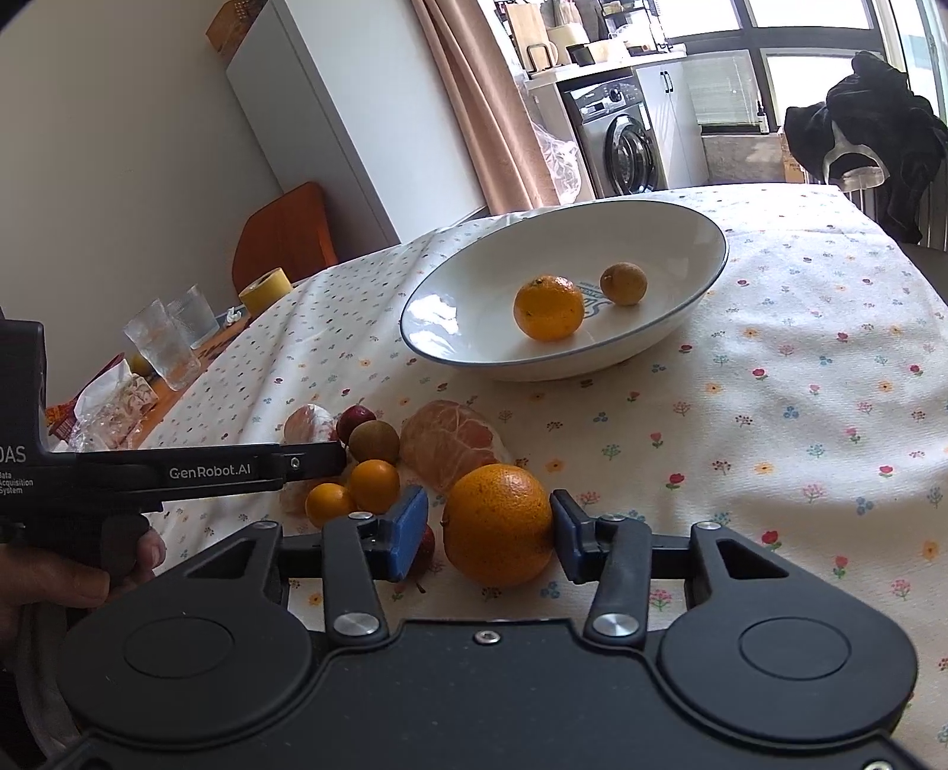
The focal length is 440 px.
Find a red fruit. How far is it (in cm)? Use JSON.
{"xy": [354, 415], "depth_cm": 24.2}
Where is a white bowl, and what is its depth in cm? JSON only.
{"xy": [459, 321], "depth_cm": 30.2}
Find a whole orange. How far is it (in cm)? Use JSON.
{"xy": [498, 517], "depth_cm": 12.1}
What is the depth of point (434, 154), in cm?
108.0
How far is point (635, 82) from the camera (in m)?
1.573
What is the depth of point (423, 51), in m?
0.960
